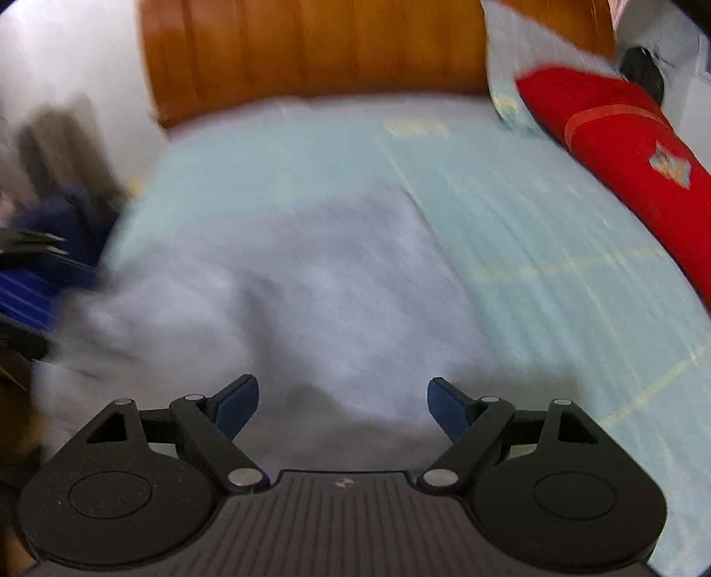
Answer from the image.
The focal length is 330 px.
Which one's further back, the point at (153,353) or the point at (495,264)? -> The point at (495,264)
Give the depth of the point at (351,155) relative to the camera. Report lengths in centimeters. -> About 42.0 centimeters
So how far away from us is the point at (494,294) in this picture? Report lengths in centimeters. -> About 25.2 centimeters
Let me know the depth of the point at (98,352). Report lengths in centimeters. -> About 18.2 centimeters
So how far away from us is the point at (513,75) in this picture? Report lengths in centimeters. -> About 56.9 centimeters
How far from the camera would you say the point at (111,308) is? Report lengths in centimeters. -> About 19.8 centimeters
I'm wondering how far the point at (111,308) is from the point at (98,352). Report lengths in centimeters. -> About 3.5 centimeters
